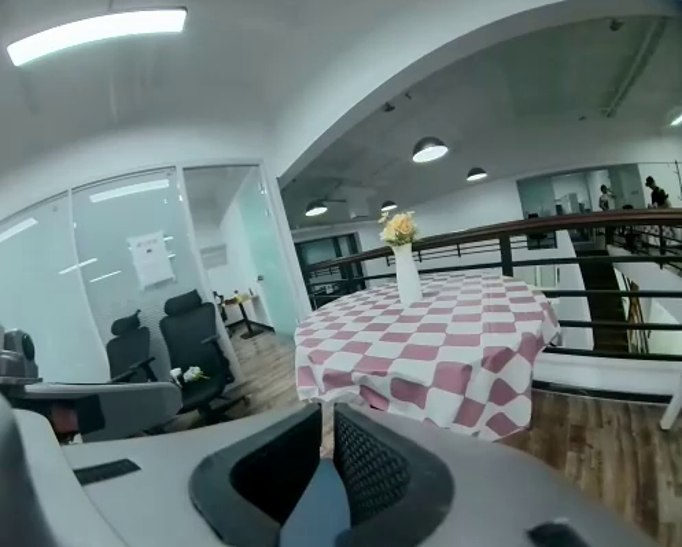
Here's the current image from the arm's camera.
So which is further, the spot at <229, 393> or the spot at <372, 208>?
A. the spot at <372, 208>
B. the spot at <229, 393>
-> A
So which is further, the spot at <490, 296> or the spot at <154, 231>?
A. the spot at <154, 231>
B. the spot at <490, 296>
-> A
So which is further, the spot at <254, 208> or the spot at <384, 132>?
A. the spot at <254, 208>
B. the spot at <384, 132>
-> B
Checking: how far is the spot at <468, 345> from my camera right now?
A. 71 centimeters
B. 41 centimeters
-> B
